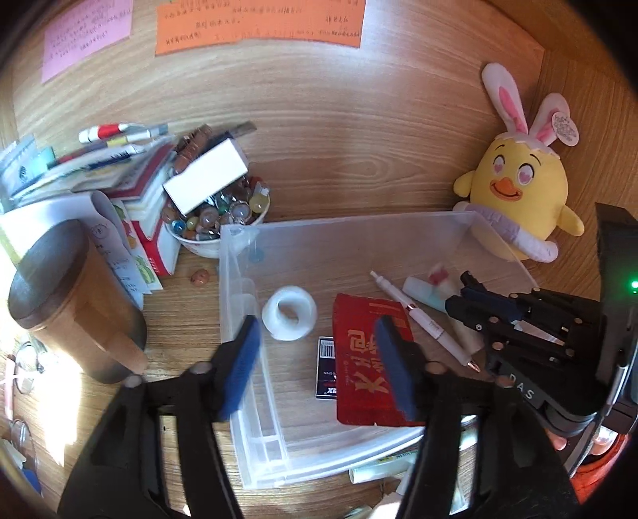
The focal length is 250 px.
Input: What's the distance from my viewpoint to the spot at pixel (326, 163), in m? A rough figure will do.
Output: Somewhere near 0.28 meters.
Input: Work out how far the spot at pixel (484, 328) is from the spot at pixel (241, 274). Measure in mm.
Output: It's about 195 millimeters.
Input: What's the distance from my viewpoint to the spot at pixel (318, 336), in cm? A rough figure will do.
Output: It's 20 centimeters away.
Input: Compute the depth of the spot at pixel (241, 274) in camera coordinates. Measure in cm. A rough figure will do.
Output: Depth: 20 centimeters.
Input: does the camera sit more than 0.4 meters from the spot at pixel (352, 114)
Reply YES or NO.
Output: NO
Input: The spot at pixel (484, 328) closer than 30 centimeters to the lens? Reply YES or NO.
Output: YES
